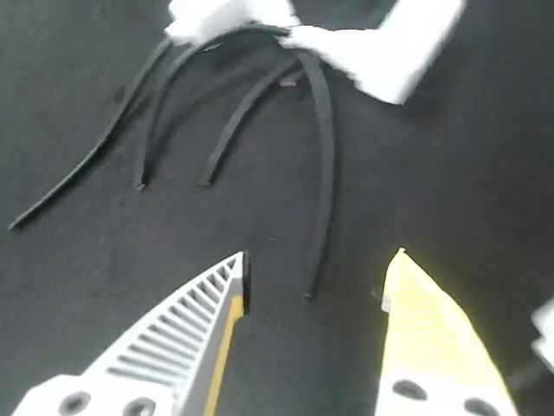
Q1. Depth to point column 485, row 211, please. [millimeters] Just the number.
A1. 177

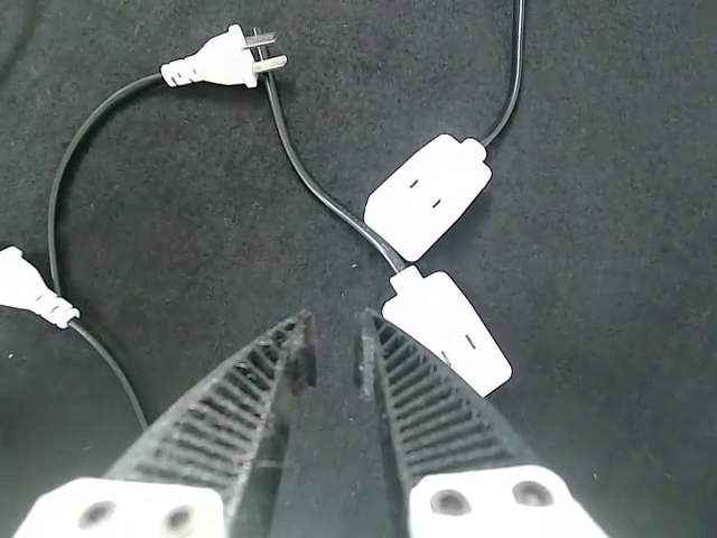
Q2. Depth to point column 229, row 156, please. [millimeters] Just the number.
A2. 219

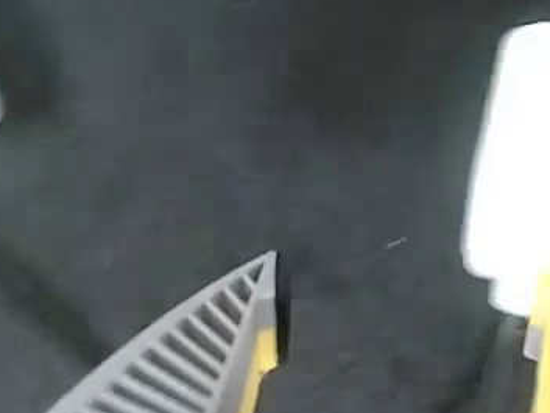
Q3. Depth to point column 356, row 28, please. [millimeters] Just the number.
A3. 151

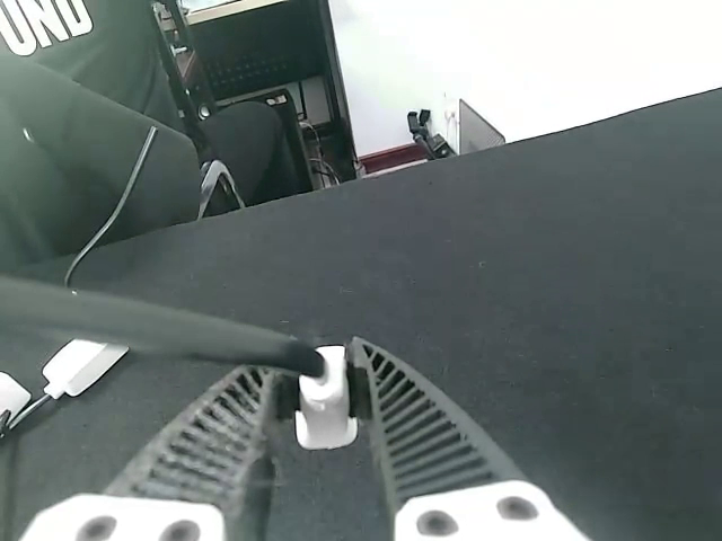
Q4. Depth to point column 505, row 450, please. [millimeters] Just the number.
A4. 252

